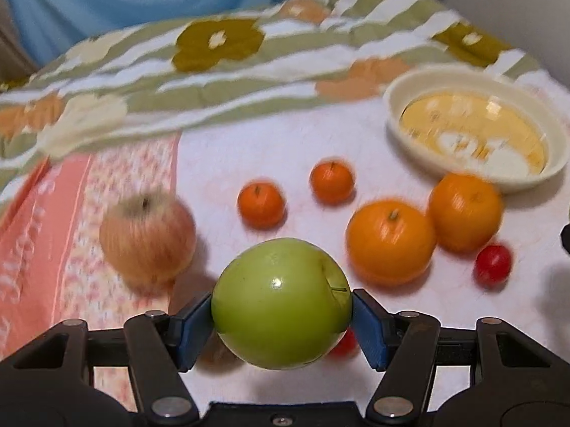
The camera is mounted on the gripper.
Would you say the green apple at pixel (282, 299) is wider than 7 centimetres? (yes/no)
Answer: No.
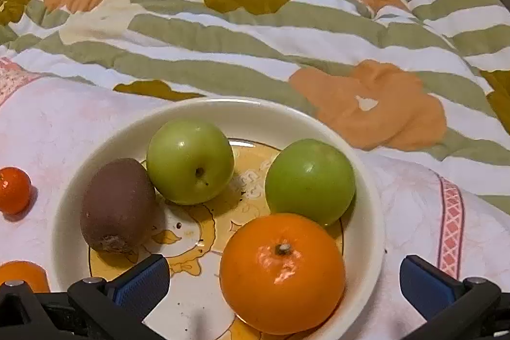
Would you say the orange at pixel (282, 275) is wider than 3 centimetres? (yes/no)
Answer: Yes.
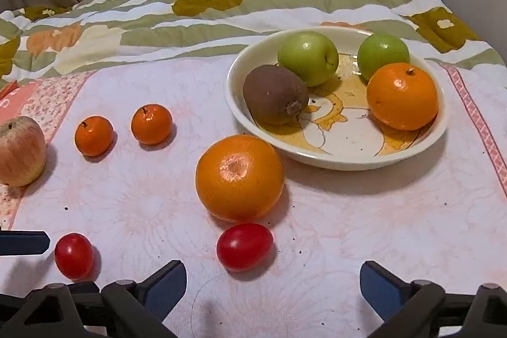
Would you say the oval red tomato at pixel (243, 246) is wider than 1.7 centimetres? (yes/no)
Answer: Yes.
